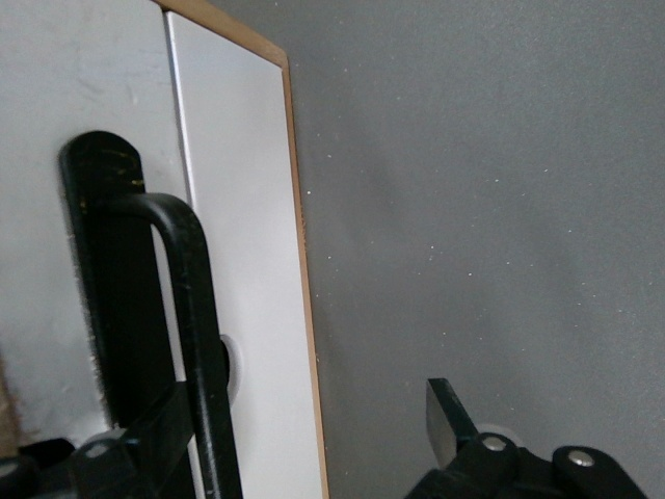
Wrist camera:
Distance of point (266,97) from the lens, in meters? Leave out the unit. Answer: 0.240
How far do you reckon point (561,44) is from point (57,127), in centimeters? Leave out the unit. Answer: 24.0
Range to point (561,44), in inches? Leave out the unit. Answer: 8.5
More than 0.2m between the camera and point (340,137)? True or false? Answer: true
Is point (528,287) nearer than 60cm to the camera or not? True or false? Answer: true
